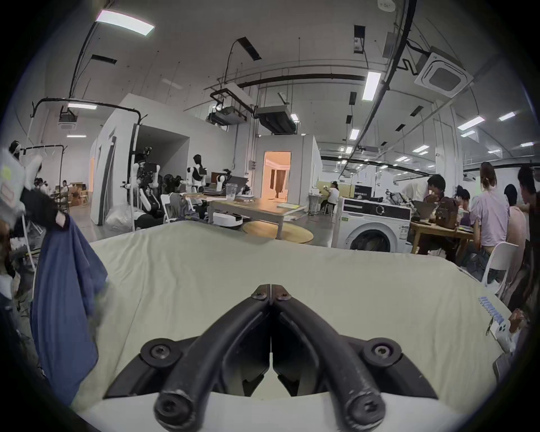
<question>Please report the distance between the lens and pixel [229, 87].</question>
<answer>~3103mm</answer>
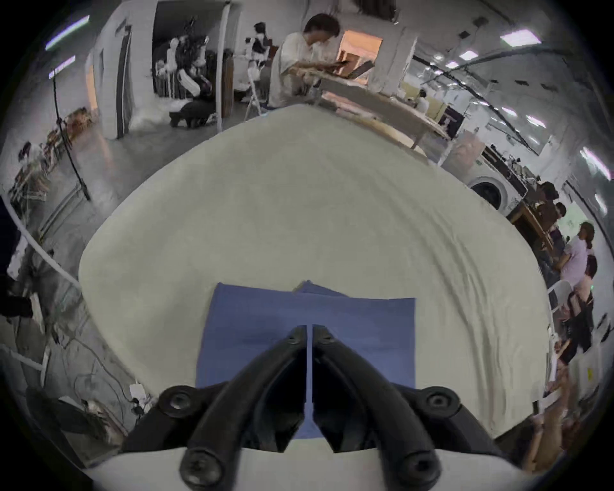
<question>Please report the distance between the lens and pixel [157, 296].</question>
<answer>~178mm</answer>
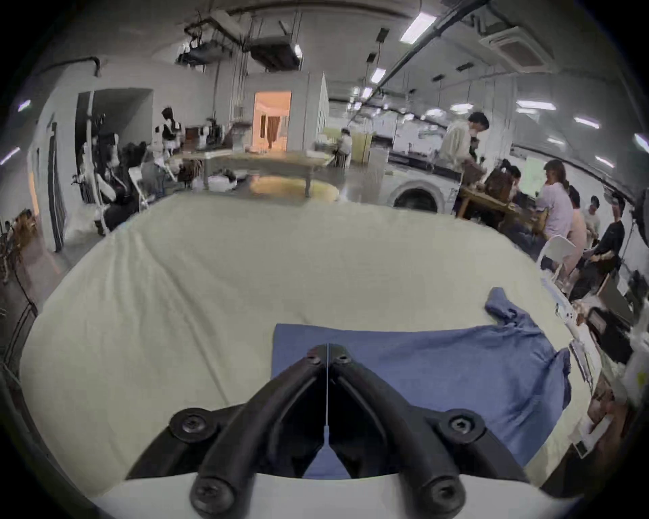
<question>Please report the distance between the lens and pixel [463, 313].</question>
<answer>~331mm</answer>
